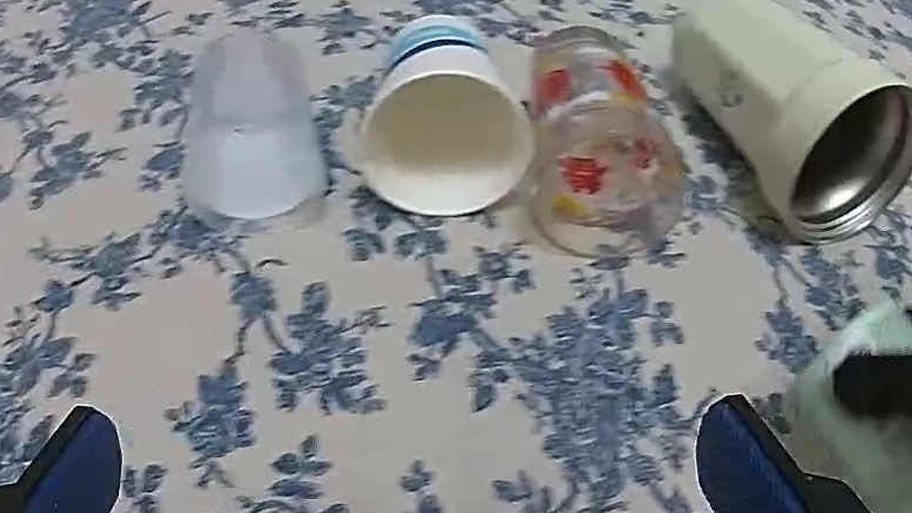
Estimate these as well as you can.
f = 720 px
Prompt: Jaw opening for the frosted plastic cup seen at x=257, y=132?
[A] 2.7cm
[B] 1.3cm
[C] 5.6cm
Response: [C]

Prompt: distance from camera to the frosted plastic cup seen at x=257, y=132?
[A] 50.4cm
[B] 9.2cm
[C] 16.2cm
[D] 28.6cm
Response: [D]

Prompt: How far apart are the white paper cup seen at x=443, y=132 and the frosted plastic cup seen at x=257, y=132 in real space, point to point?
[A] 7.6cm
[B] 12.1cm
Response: [A]

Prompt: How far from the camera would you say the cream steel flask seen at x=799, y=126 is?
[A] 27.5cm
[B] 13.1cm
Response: [A]

